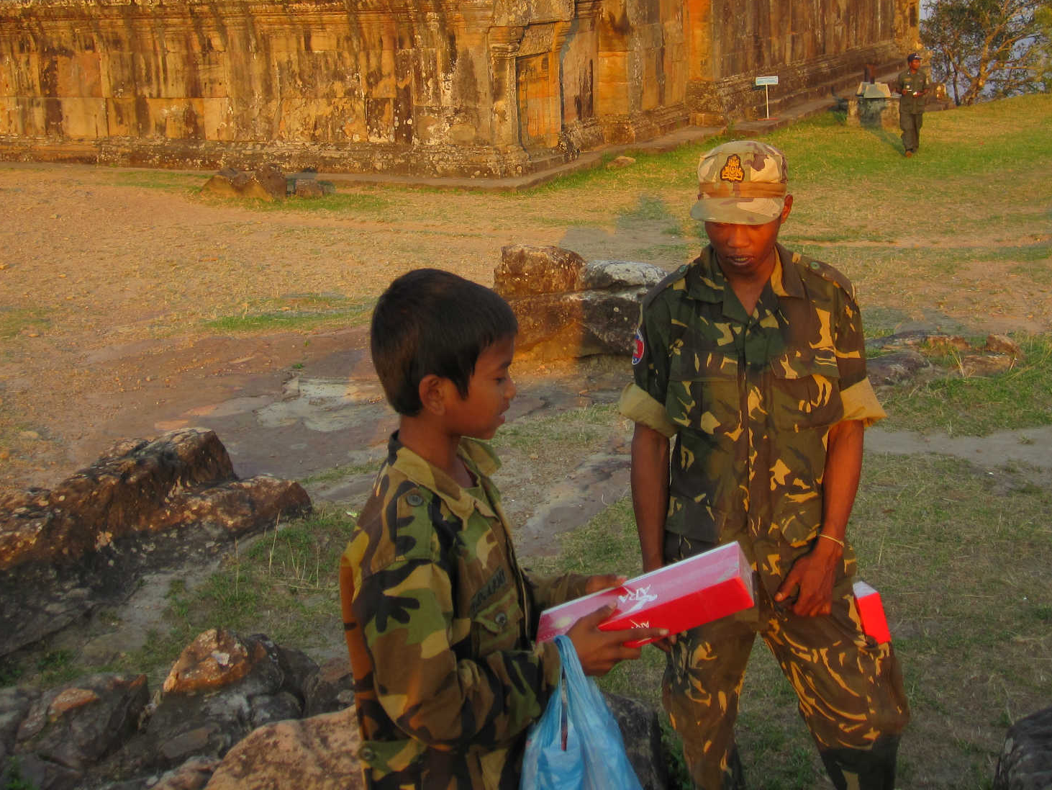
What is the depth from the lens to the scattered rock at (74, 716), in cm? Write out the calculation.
Opposite edges: (16, 748), (148, 698)
True span parallel to the image plane ≈ 34.7 cm
Apparent span = √((148 − 16)² + (748 − 698)²) = 141 px
Focal length ≈ 1180 px
Depth = focal length × true span ÷ apparent span = 1180 × 34.7 ÷ 141 = 290.4 cm
